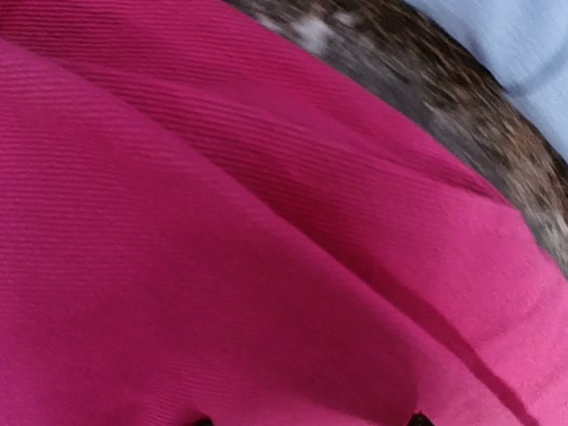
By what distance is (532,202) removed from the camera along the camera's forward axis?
4.39 inches

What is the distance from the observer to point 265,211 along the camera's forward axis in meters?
0.086

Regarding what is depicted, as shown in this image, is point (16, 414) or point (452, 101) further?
point (452, 101)

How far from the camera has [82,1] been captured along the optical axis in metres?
0.077

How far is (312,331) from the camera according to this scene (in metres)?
0.090

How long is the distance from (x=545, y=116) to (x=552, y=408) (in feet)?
0.378

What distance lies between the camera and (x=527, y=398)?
112mm

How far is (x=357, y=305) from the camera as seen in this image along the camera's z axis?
0.300ft

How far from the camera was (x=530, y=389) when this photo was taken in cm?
11.1

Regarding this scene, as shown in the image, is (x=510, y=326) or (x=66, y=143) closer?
(x=66, y=143)

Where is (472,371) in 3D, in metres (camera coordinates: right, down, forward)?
(0.059, 0.049, 0.105)

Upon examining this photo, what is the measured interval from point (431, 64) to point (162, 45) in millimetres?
73

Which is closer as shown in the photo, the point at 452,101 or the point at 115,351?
the point at 115,351

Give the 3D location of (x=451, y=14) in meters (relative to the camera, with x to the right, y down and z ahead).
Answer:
(0.040, -0.049, 0.080)

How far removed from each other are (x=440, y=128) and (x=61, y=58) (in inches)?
4.03

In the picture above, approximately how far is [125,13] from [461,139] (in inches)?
3.83

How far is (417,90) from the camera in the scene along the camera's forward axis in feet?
0.332

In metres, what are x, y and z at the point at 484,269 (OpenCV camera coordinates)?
(0.057, 0.016, 0.100)

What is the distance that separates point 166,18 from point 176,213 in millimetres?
46

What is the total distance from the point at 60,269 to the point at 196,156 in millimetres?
40

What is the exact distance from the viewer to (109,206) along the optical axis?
0.258 ft
